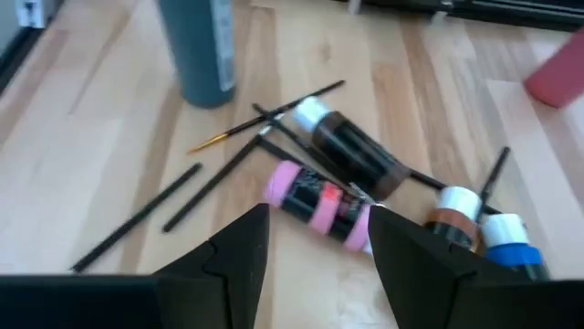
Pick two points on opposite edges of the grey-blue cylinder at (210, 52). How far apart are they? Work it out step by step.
Physical span ≈ 4.4 cm
Endpoints: (173, 54), (234, 52)
Span in pixels = sqrt((234 - 173)^2 + (54 - 52)^2) = 61 px
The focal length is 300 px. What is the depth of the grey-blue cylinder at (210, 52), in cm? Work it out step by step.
Depth = focal length * physical span / span in pixels = 300 * 4.4 / 61 = 21.6 cm
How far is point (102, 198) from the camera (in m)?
0.211
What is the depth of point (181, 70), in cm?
22.9
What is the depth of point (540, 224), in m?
0.244
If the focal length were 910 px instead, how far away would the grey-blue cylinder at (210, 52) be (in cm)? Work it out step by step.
Depth = focal length * physical span / span in pixels = 910 * 4.4 / 61 = 65.6 cm
